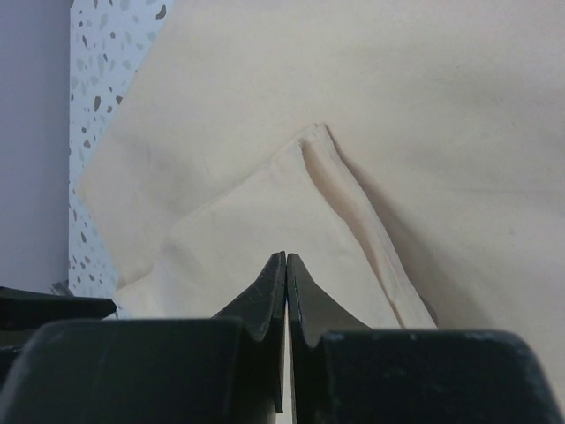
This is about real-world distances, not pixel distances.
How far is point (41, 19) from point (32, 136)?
0.548ft

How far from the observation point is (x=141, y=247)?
0.456 m

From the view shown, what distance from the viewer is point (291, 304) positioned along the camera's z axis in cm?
9.2

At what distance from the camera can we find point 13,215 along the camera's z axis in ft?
1.860

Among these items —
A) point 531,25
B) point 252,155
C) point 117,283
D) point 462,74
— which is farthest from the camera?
point 117,283

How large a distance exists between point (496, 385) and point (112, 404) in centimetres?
3.3

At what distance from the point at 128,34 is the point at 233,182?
22.5cm

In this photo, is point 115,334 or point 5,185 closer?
point 115,334

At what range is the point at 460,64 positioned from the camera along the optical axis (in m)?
0.202

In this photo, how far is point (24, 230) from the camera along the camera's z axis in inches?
23.33

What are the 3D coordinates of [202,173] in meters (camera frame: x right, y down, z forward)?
(-0.089, -0.045, 0.357)

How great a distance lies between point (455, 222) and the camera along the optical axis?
0.222 meters

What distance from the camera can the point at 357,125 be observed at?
24.8 centimetres

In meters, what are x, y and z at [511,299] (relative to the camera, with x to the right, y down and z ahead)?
(0.136, 0.050, 0.211)

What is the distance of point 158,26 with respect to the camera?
1.171ft

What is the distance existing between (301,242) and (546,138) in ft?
0.599

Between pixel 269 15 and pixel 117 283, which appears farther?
pixel 117 283
